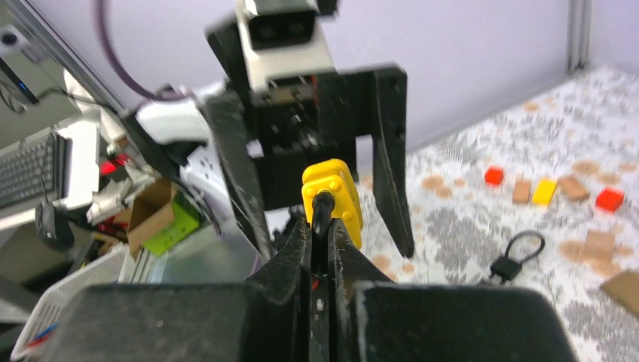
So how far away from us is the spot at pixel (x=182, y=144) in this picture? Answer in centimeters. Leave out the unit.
51.6
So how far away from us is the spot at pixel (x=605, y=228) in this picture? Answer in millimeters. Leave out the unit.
487
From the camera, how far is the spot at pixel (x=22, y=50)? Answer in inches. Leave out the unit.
23.3
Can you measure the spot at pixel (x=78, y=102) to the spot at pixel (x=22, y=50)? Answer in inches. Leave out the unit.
4.7
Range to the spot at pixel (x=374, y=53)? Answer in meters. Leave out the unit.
0.733
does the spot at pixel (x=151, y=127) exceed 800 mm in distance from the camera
No
